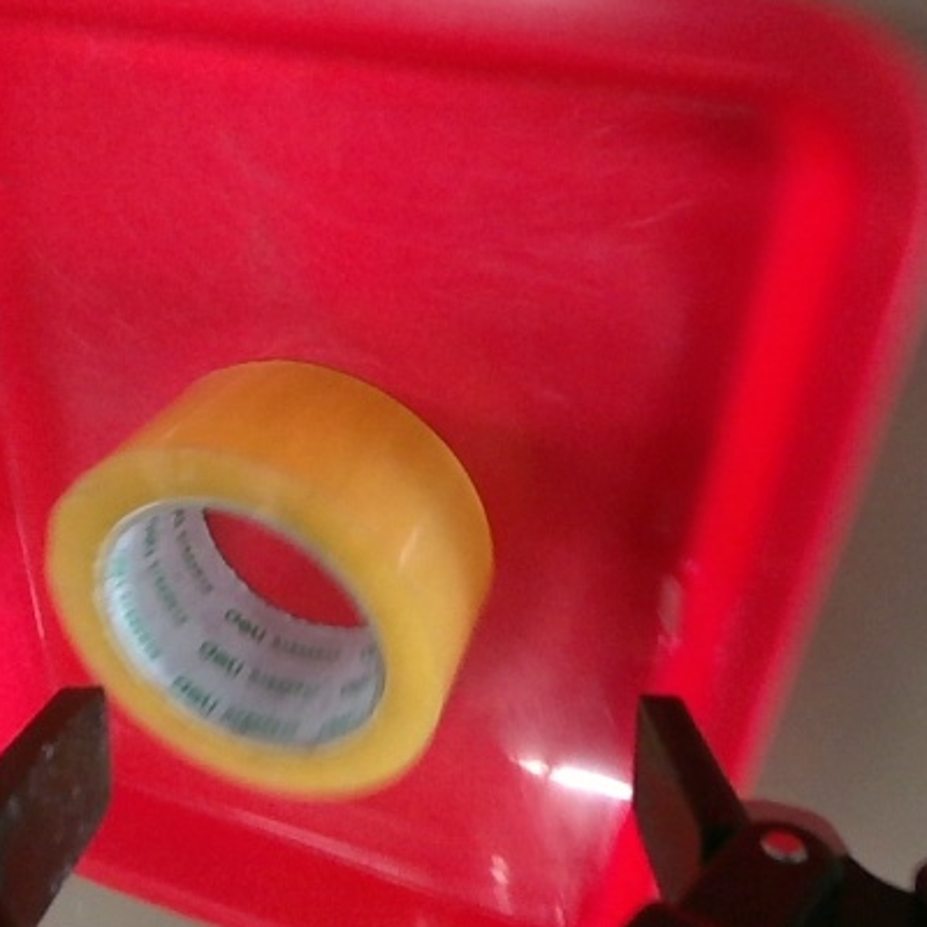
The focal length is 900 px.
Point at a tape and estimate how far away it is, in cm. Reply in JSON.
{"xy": [274, 571], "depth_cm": 28.4}
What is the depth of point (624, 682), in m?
0.259
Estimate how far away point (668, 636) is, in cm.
24.6
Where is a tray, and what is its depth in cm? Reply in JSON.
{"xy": [390, 133], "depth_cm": 20.8}
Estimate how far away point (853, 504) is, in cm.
21.5
